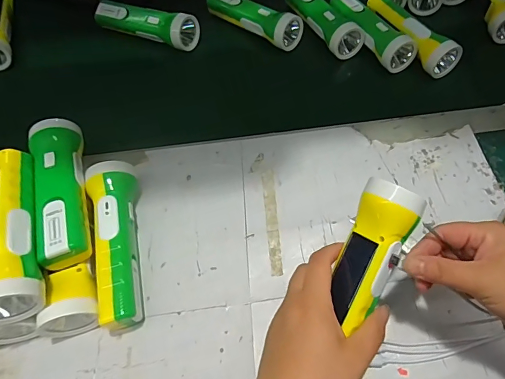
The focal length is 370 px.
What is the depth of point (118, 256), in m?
0.368
